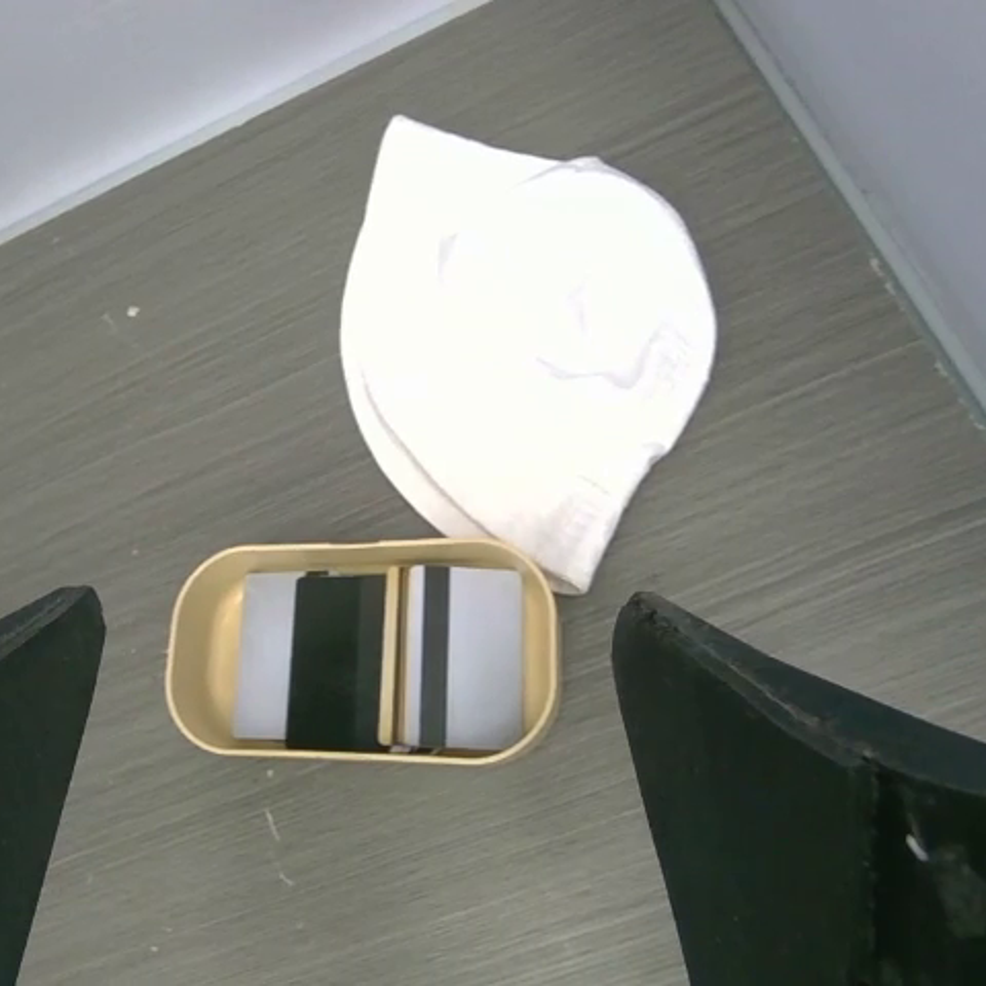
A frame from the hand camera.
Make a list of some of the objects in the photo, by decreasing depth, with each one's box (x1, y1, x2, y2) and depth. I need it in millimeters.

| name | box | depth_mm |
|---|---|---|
| beige plastic tray | [166, 540, 561, 766] | 459 |
| white cloth | [341, 117, 715, 594] | 454 |

